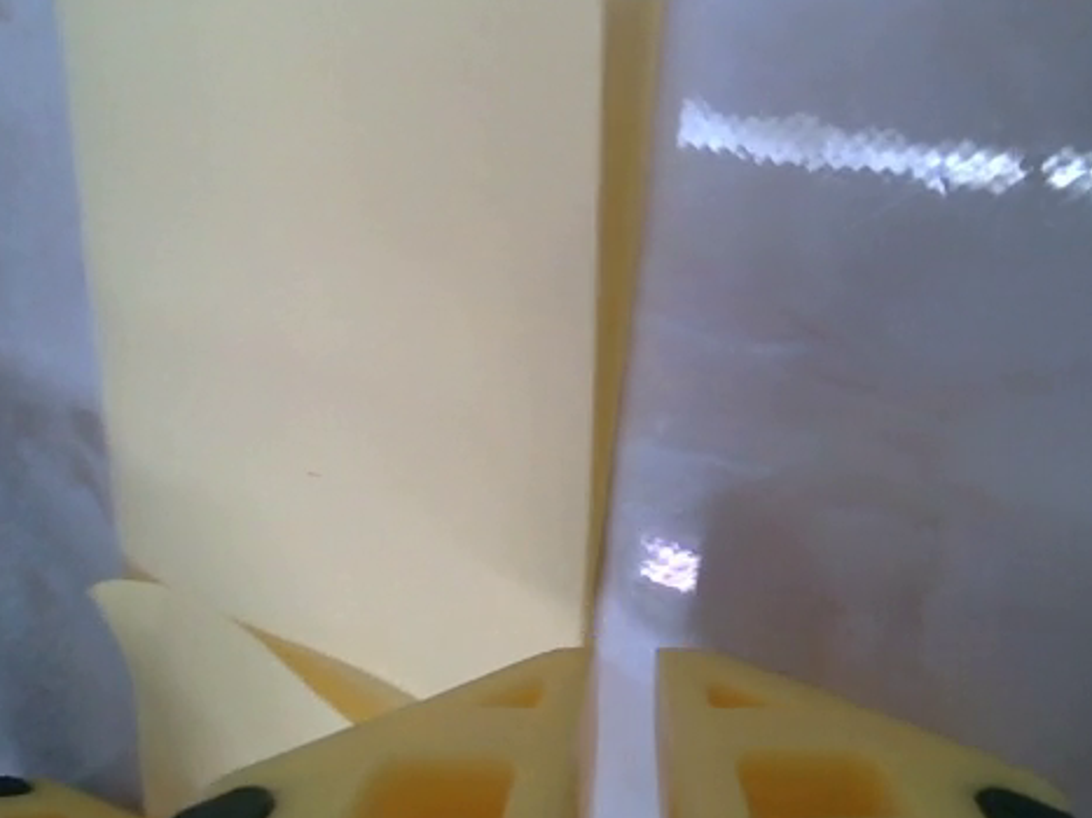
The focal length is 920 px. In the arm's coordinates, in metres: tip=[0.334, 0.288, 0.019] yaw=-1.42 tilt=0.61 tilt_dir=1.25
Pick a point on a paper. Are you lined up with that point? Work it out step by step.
Paper: at (342, 288)
Going straight down, the gripper lands at: (671, 652)
Offset right in the image ~ -0.044 m
Offset up in the image ~ 0.038 m
Image right, in the arm's axes = (cos(yaw), sin(yaw)) = (cos(-1.42), sin(-1.42)) = (0.150, -0.989)
Image up, in the arm's axes = (-sin(yaw), cos(yaw)) = (0.989, 0.150)
Move = offset right * image right + offset up * image up = -0.044 * (0.150, -0.989) + 0.038 * (0.989, 0.150) = (0.031, 0.049) m
New position = tip + move = (0.334, 0.288) + (0.031, 0.049) = (0.365, 0.337) m
Length of the move = sqrt(0.031**2 + 0.049**2) = 0.058 m
Lined up (within 0.02 m)? 0.058 >= 0.02, so no
